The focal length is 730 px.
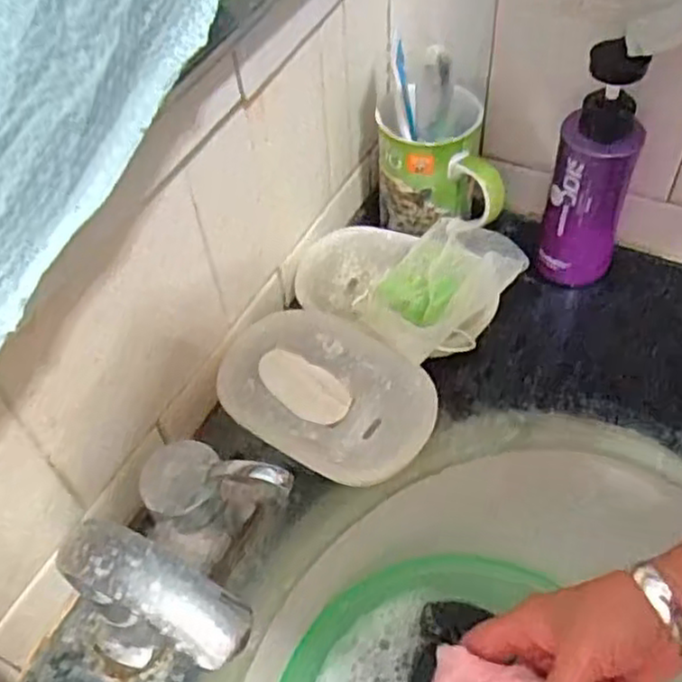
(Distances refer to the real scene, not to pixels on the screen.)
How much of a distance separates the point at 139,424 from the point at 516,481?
0.940 feet

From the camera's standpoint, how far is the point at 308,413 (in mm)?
496

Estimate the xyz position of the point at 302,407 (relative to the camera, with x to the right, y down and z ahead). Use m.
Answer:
(-0.026, 0.045, 0.499)

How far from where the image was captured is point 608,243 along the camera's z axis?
545mm

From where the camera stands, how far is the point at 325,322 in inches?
20.55

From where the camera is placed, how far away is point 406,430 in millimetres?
470

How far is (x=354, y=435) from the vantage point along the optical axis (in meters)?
0.49

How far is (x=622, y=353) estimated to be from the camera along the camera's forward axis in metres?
0.54

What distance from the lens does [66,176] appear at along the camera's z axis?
265mm

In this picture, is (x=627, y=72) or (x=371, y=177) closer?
(x=627, y=72)

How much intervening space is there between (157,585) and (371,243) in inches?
13.64

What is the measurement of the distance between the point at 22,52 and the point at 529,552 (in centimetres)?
47.7

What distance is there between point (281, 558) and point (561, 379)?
23.6cm

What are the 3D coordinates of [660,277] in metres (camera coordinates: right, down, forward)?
(0.255, -0.051, 0.579)

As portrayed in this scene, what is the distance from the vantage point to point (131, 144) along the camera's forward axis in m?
0.29

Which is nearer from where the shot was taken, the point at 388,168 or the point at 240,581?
the point at 240,581

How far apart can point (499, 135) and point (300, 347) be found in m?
0.23

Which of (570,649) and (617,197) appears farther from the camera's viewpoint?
(617,197)

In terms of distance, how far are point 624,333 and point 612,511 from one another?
5.22 inches

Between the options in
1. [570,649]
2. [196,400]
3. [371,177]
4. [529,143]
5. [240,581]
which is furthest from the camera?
[371,177]

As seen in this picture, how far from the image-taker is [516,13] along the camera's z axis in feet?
1.61

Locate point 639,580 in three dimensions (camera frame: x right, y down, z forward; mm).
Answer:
(157, 126, 382)

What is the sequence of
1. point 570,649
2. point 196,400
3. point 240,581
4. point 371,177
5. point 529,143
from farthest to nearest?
1. point 371,177
2. point 529,143
3. point 196,400
4. point 240,581
5. point 570,649
